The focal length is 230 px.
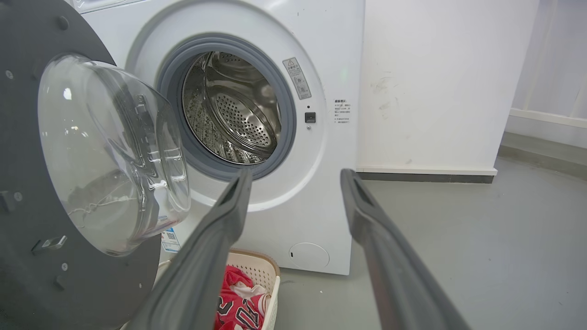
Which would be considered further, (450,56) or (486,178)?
(486,178)

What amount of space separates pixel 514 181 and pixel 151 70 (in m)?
1.48

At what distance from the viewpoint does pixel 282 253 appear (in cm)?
64.7

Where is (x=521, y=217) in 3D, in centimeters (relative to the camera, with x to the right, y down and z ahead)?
(86.3, 20.6, 80.8)

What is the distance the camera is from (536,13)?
2.373 ft

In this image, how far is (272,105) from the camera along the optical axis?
85.1cm

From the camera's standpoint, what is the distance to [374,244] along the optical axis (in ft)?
0.24

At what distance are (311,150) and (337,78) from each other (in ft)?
0.53

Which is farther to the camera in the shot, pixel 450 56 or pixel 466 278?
pixel 450 56

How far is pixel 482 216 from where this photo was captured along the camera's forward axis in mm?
835

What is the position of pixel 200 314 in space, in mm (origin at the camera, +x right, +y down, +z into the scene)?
(-25, 41, 60)

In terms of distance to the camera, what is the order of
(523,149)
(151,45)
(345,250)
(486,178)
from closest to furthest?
(151,45) → (345,250) → (486,178) → (523,149)

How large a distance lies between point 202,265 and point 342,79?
40.5cm

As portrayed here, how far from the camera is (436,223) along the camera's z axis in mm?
830

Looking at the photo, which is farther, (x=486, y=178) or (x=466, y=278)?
(x=486, y=178)

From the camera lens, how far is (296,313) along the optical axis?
58.1cm

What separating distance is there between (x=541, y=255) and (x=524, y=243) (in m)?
0.06

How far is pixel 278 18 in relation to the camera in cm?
39.0

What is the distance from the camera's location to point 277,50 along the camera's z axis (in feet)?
1.41

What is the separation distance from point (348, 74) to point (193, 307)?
16.46 inches

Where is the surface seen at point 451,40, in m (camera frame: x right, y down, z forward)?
(0.596, -0.458, 0.820)

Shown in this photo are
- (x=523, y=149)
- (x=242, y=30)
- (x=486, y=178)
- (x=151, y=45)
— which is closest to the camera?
(x=242, y=30)

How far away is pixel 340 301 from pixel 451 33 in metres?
0.99
